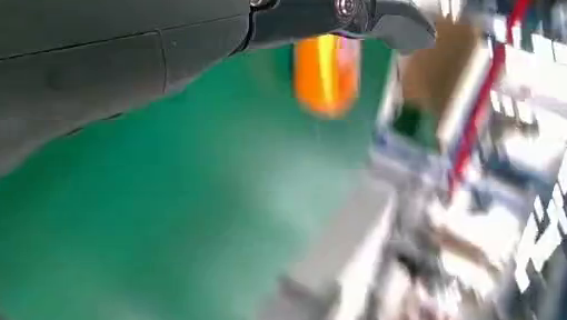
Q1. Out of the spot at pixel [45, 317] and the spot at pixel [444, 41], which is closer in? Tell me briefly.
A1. The nearer one is the spot at pixel [45, 317].

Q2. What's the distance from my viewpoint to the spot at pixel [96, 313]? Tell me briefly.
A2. The camera is 450 mm from the spot at pixel [96, 313].

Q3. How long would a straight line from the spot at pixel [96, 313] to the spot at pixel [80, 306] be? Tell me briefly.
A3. About 28 mm.

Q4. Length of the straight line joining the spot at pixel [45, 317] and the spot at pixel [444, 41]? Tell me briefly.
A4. It's about 936 mm.

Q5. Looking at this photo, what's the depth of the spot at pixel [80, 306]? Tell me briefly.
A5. Its depth is about 426 mm.

